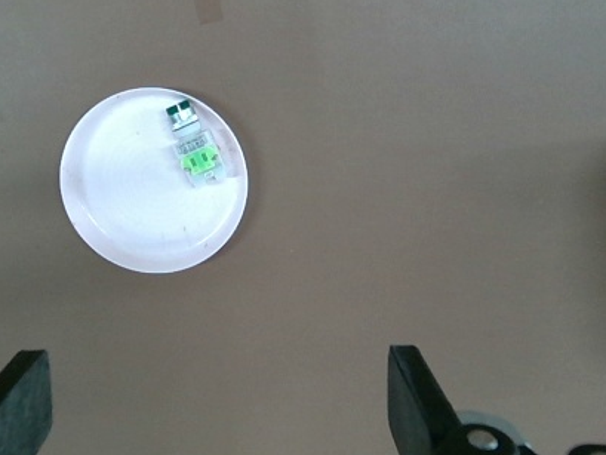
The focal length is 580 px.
How far are the fingers' ends from the round white plate at (134, 206)? Looks like 43.2 cm.
